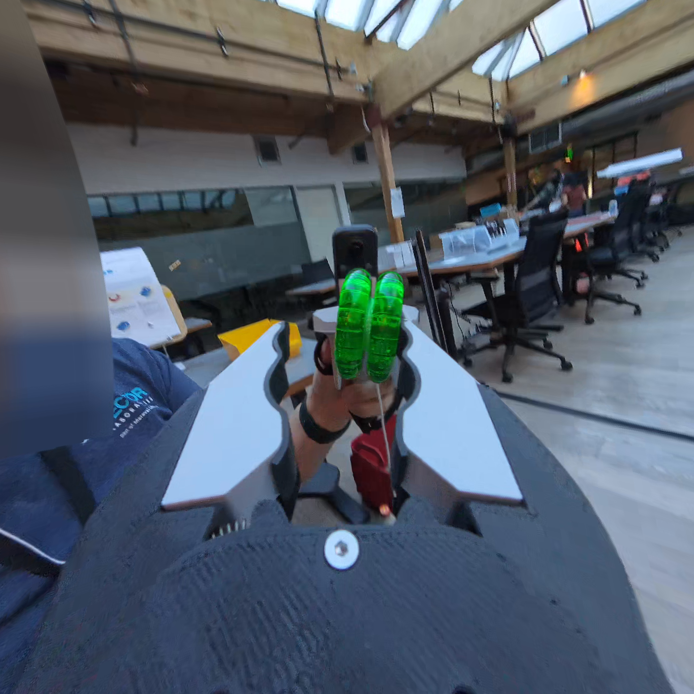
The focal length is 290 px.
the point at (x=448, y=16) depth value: 349.3 cm.
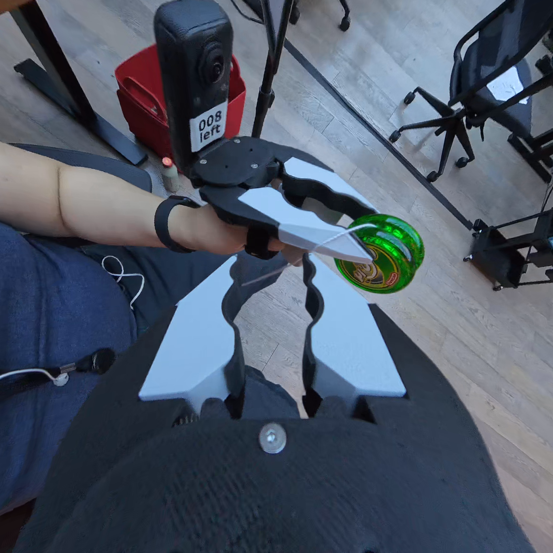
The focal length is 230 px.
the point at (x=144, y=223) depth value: 27.2 cm.
